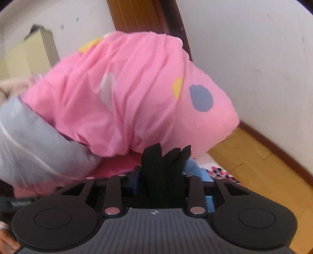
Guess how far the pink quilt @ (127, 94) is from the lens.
Roughly 20.1 cm.
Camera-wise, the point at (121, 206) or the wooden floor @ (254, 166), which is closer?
the point at (121, 206)
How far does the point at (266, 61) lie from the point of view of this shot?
Looks like 56.9 cm.
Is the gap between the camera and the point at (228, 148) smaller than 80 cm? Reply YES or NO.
NO.
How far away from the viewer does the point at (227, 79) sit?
Its depth is about 100.5 cm.
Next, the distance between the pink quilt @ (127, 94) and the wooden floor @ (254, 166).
Looks like 97.0 cm.
